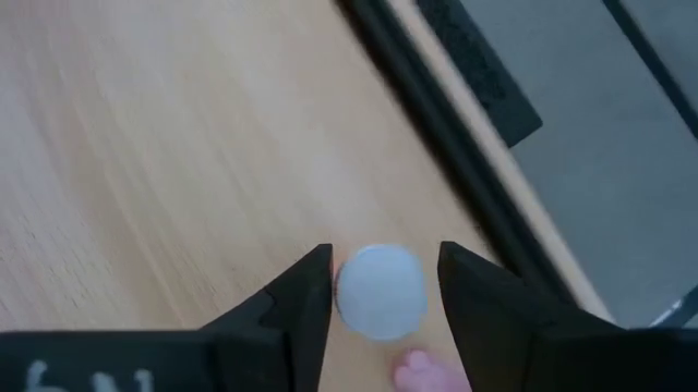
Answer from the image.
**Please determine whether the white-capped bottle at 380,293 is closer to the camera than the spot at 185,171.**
Yes.

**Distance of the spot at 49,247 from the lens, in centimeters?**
13.9 cm or so.

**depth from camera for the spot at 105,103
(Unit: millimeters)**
Around 151 mm.

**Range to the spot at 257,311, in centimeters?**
Close to 6.3 cm.

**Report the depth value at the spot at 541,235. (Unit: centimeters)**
It's roughly 21.3 cm from the lens.

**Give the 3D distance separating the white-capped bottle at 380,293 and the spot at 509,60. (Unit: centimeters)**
About 138.4 cm.

